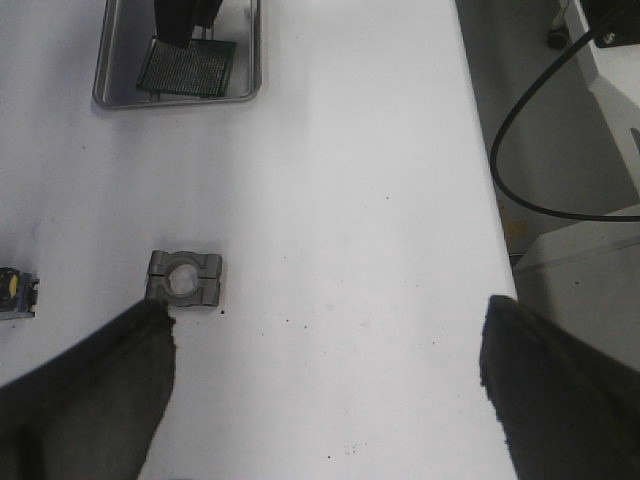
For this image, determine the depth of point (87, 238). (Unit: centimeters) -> ~38.6 centimeters.
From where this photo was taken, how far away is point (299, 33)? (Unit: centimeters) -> ~44.9 centimeters.
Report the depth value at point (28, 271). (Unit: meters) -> ~0.379 meters.
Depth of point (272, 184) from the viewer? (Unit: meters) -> ~0.394 meters.
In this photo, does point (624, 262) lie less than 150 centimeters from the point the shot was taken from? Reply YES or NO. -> YES.
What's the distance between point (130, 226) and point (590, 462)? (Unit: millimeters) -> ~369 millimeters.
